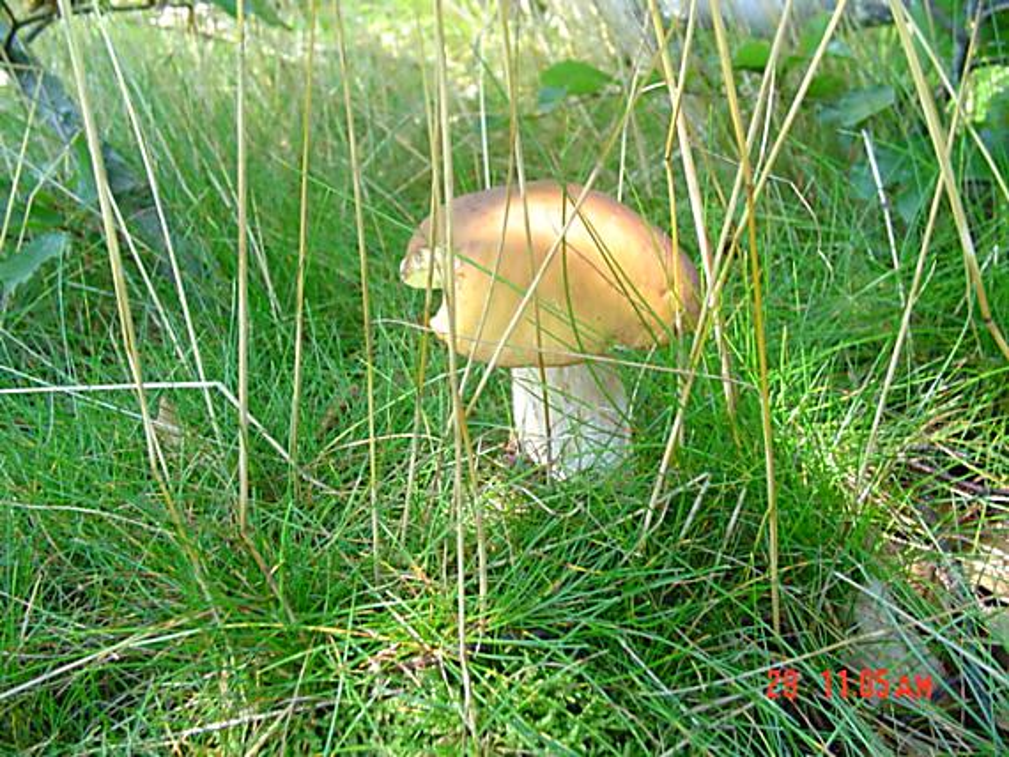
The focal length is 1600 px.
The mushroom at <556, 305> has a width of 13 centimetres.
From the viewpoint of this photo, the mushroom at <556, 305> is 68 centimetres away.
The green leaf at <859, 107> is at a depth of 91 centimetres.
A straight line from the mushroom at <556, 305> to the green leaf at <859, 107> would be 32 centimetres long.
